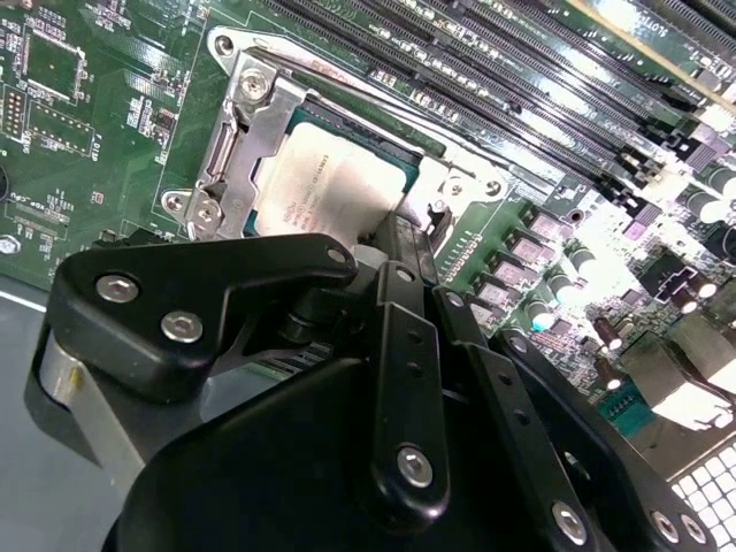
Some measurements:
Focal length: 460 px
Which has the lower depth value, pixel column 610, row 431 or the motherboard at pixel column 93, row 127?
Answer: pixel column 610, row 431
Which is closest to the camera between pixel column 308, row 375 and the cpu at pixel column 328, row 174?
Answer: pixel column 308, row 375
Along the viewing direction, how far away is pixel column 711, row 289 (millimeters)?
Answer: 158 millimetres
